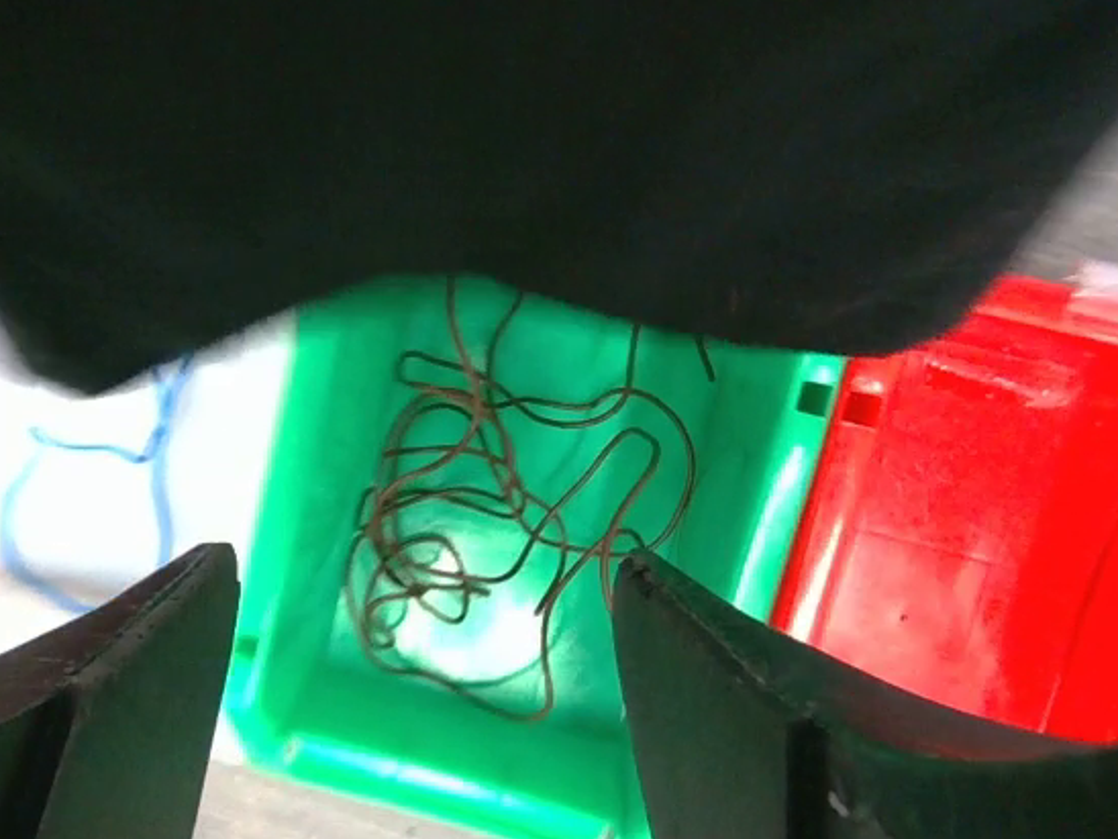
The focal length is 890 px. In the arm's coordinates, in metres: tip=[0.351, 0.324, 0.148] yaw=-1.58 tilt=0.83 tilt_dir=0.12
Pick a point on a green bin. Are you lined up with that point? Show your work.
Green bin: at (360, 731)
Spot straight below the gripper: (480, 496)
Gap right in the picture ≈ -0.033 m
Gap up in the picture ≈ -0.066 m
Picture right, in the arm's axes = (cos(yaw), sin(yaw)) = (cos(-1.58), sin(-1.58)) = (-0.009, -1.000)
Picture up, in the arm's axes = (-sin(yaw), cos(yaw)) = (1.000, -0.009)
Move = gap right × picture right + gap up × picture up = -0.033 × (-0.009, -1.000) + (-0.066) × (1.000, -0.009) = (-0.066, 0.034) m
Target = tip + move = (0.351, 0.324) + (-0.066, 0.034) = (0.285, 0.358) m
Length of the move = √((-0.066)² + 0.034²) = 0.074 m
Lined up (within 0.02 m)? 0.074 ≥ 0.02, so no
